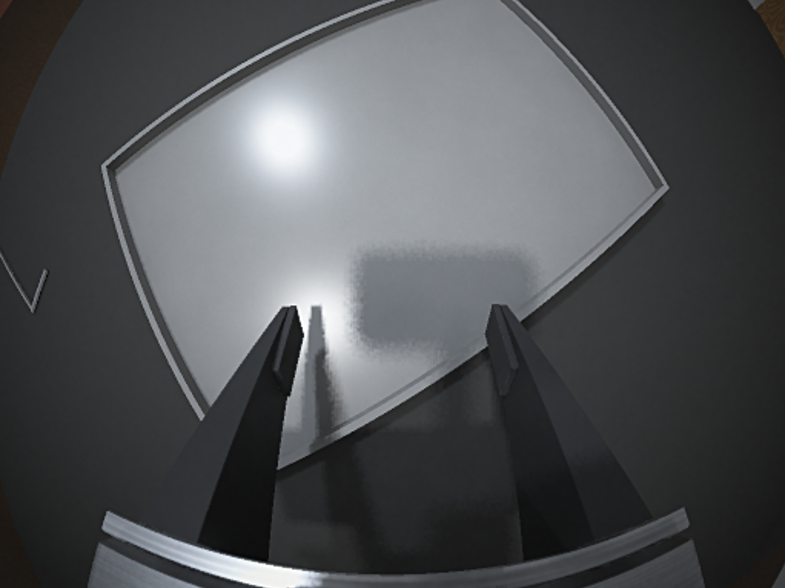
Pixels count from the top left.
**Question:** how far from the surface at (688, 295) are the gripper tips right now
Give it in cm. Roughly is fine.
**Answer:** Around 17 cm, I'd say.

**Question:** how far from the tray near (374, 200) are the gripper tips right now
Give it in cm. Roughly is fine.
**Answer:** Around 5 cm, I'd say.

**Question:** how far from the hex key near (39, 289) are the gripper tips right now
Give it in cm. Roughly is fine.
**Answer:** Around 21 cm, I'd say.

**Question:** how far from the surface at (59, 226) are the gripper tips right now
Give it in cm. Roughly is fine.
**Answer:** Around 20 cm, I'd say.

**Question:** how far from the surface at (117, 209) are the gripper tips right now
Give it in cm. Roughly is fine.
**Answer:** Around 14 cm, I'd say.

